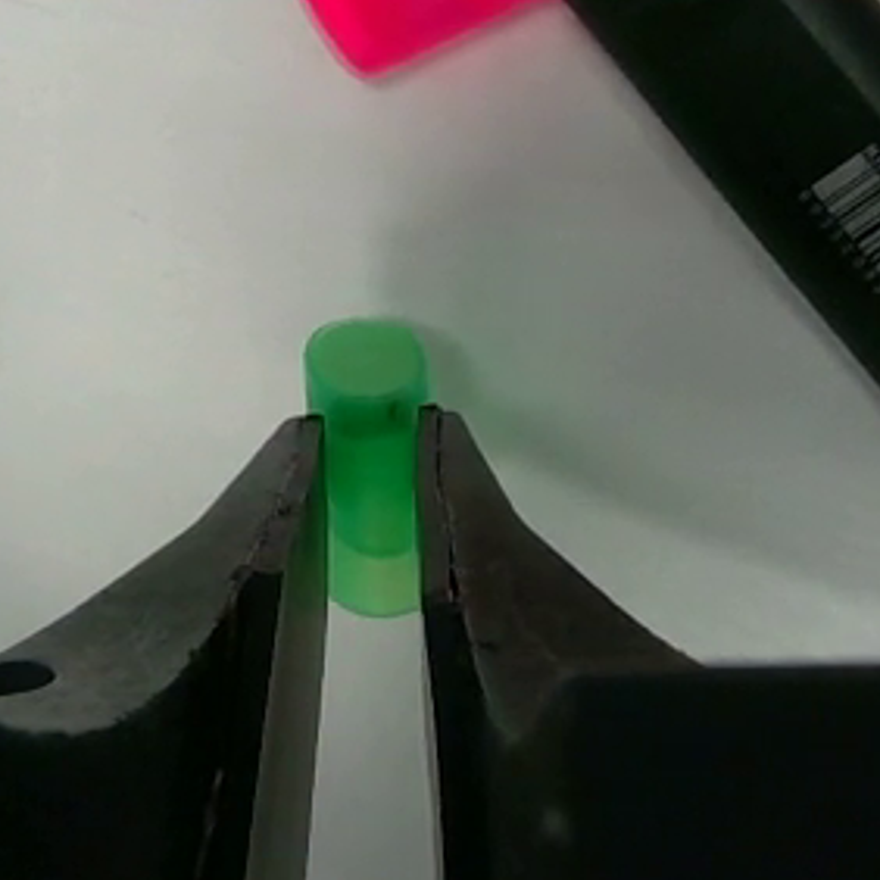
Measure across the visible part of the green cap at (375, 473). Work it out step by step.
Actual size ≈ 3.9 cm
Endpoints: (363, 318), (387, 616)
Size in the image = sqrt((387 - 363)^2 + (616 - 318)^2) = 299 px
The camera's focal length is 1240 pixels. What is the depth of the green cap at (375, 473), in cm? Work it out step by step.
Distance = focal length * actual size / size in the image = 1240 * 3.9 / 299 = 16.2 cm
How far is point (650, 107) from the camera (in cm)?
14.5
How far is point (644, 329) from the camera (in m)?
0.162
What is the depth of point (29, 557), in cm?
22.6
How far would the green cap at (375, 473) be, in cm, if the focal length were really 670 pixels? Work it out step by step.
Distance = focal length * actual size / size in the image = 670 * 3.9 / 299 = 8.7 cm
